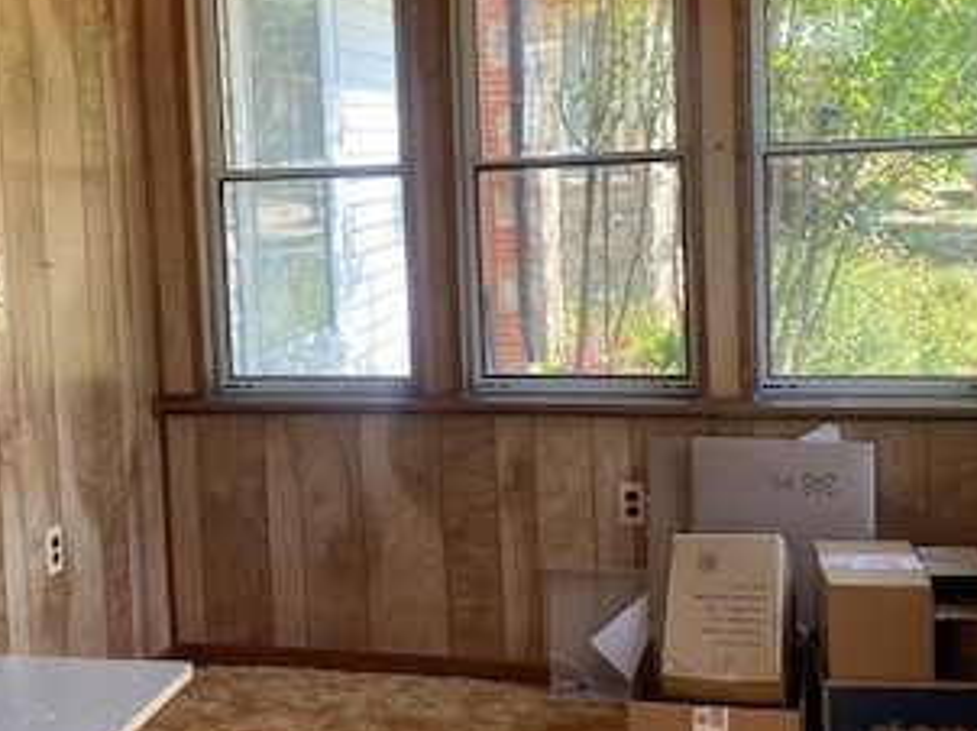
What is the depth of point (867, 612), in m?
3.221
